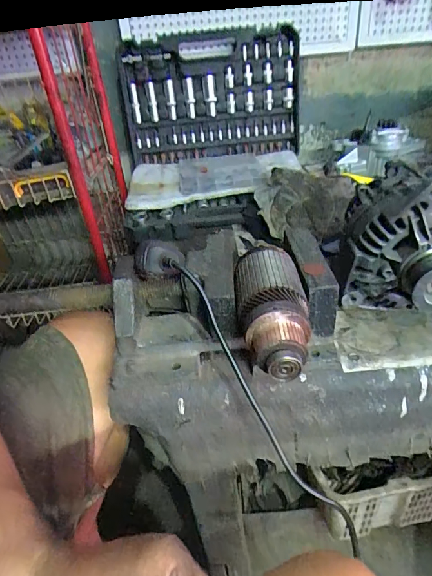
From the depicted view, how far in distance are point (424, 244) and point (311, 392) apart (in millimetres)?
201

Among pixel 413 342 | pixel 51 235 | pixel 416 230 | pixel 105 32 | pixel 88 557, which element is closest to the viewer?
pixel 88 557

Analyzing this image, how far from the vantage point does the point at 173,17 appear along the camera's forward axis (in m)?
0.810

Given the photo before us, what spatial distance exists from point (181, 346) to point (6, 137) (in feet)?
2.117

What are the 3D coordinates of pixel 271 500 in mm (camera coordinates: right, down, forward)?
(116, 443, 842)

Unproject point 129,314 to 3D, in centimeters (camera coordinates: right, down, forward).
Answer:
(-9.5, 2.9, 44.3)

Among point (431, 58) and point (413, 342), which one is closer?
point (413, 342)

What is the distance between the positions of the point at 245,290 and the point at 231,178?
42.0 centimetres

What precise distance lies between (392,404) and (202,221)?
41.9cm

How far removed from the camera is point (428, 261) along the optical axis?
44.7cm

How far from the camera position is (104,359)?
517 millimetres

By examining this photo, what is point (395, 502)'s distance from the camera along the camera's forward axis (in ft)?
2.167

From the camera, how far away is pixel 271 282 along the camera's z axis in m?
0.406

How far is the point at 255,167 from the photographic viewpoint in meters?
0.805

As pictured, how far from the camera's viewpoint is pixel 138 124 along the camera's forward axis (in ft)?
2.855

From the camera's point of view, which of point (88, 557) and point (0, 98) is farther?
point (0, 98)

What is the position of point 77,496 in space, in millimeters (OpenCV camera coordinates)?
(-160, 241, 467)

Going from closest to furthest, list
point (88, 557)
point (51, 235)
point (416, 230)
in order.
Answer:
point (88, 557) < point (416, 230) < point (51, 235)

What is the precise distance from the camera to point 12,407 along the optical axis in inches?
17.85

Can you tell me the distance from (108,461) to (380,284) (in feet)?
1.386

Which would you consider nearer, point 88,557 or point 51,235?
point 88,557

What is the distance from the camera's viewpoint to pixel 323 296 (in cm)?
42.6

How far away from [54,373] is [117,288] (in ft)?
0.431
